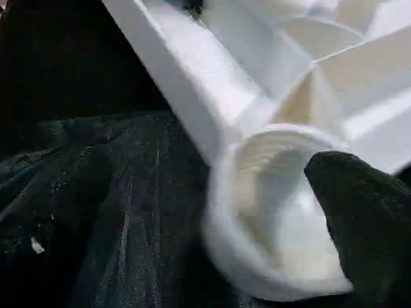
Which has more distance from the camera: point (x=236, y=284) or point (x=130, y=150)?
Point (x=130, y=150).
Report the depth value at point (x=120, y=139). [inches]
5.7in.
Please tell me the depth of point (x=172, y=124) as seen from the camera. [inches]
6.1in.
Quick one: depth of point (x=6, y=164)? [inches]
5.3in.
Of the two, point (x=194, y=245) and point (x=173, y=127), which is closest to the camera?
Point (x=194, y=245).
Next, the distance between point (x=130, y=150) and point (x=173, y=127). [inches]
1.0in.
